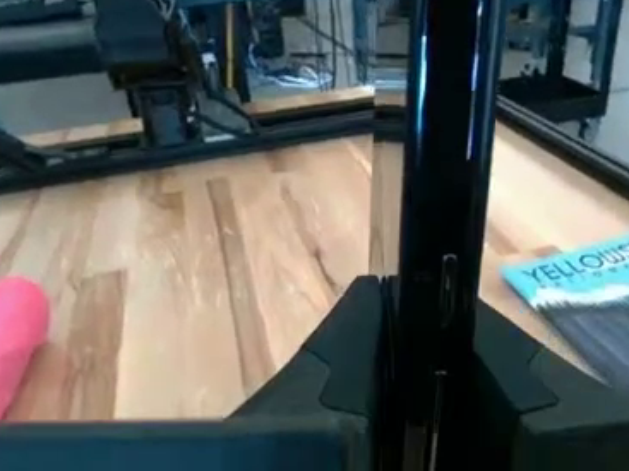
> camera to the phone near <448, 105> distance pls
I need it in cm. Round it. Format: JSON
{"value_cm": 7}
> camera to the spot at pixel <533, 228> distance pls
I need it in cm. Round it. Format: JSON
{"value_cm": 44}
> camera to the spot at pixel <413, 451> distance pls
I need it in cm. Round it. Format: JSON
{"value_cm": 8}
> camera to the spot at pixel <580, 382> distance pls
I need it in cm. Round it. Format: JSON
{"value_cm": 7}
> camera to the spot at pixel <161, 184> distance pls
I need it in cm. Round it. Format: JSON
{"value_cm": 57}
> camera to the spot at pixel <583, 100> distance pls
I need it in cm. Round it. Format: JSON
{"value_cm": 250}
